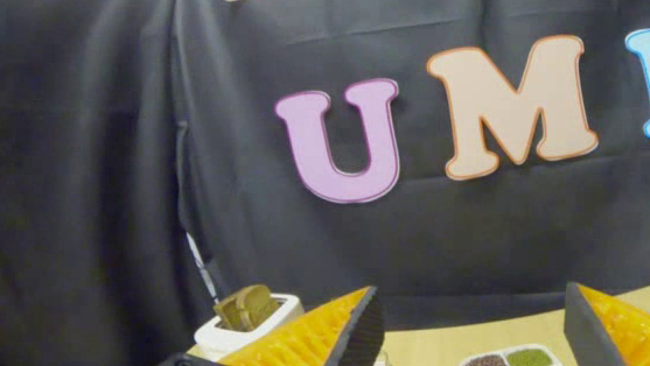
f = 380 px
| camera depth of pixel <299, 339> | 5 inches |
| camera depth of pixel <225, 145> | 36 inches |
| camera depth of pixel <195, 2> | 36 inches |
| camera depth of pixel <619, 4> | 23 inches |
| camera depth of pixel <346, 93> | 32 inches |
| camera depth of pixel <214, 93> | 36 inches |
